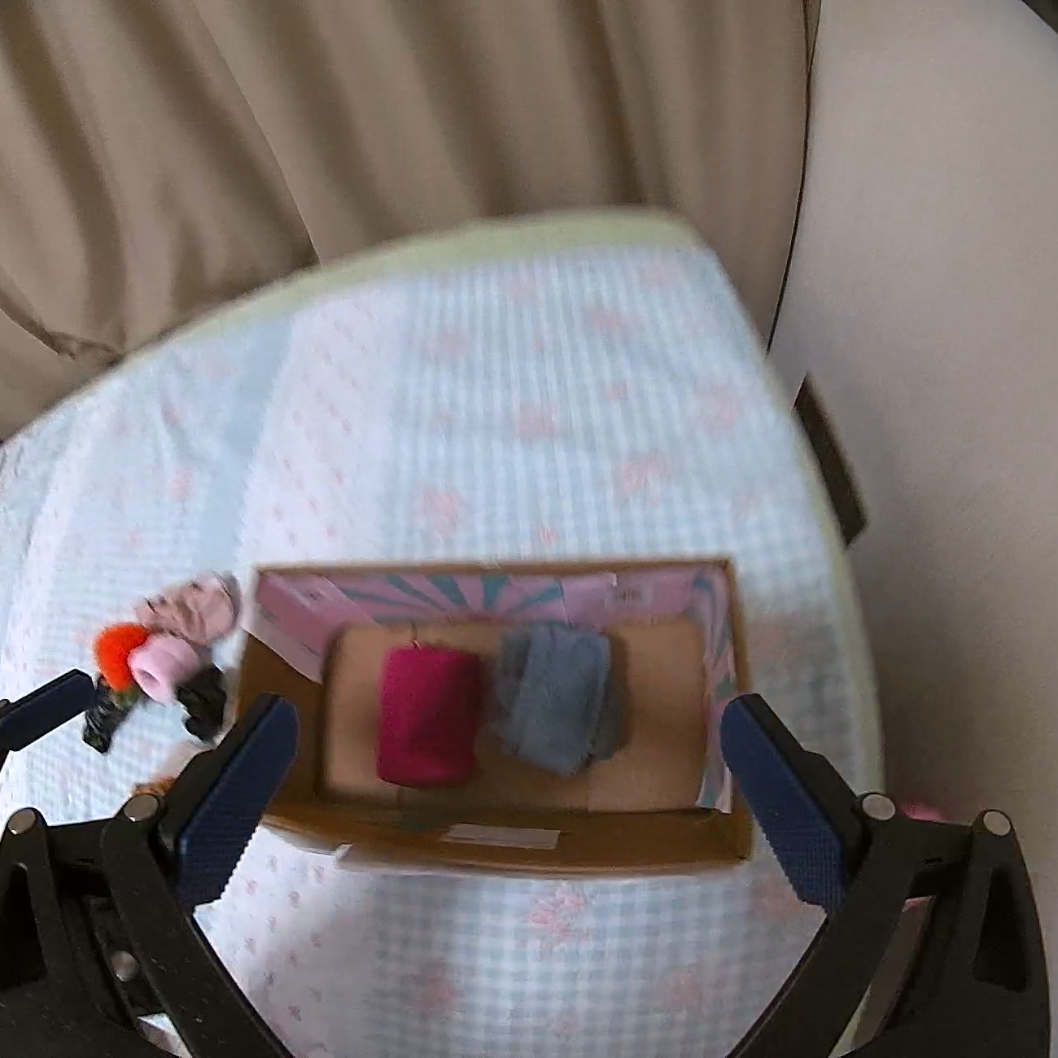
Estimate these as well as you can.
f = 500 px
Which way must the pink cloth near [430, 692] move to reach the cardboard box near [648, 810], left or right? right
Can you tell me if the pink cloth near [430, 692] is narrow enough for a gripper that opens to 3 inches? yes
